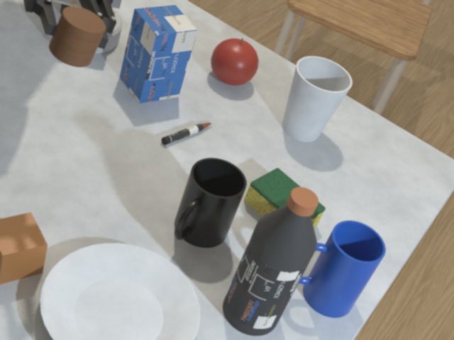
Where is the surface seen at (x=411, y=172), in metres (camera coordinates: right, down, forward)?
(0.289, 0.004, 1.214)

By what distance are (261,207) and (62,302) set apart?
0.312m

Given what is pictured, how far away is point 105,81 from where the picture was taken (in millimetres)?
1175

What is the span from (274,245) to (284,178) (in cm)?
26.5

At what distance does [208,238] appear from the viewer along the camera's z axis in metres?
0.968

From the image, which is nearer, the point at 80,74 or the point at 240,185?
the point at 240,185

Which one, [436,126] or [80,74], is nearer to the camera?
[80,74]

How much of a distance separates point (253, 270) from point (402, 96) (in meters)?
2.359

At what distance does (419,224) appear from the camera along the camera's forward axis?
1128mm

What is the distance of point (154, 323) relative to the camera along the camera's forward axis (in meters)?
0.871

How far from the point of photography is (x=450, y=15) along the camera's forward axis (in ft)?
12.216

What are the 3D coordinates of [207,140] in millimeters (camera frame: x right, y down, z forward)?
(-29, -43, 1137)

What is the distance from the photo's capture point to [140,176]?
104.3 cm

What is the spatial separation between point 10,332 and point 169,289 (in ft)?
0.605

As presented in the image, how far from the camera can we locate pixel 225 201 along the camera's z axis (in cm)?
92.6

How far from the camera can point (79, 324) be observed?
0.843 meters

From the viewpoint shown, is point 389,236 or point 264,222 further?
point 389,236
